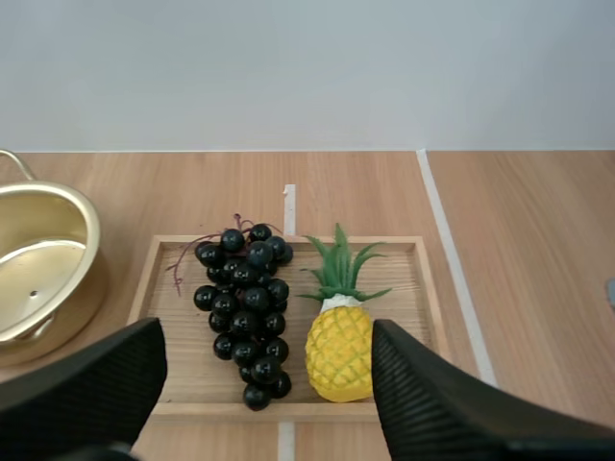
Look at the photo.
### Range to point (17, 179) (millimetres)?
approximately 438 mm

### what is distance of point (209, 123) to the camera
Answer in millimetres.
approximately 437 mm

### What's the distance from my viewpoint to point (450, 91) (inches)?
approximately 16.1 in

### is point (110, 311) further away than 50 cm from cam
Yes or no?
no

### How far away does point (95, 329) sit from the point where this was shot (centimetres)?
approximately 32.8 cm

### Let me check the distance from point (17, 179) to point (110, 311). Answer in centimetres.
approximately 23.6 cm

